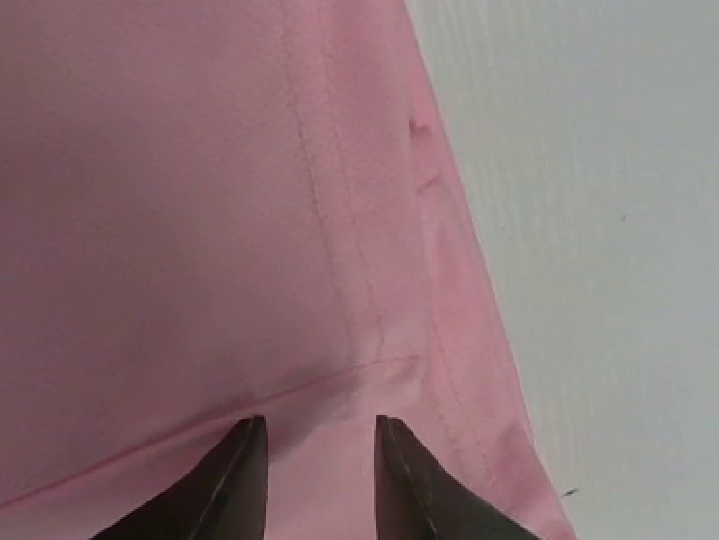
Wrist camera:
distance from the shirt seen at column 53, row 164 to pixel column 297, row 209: 4.6 cm
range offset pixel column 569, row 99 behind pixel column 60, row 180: 4.6 cm
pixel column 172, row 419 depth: 15.3 cm
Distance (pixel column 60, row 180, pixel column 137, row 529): 7.1 cm
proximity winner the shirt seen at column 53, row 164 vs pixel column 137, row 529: Pixel column 137, row 529
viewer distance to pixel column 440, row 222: 16.9 cm
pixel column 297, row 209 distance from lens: 15.0 cm
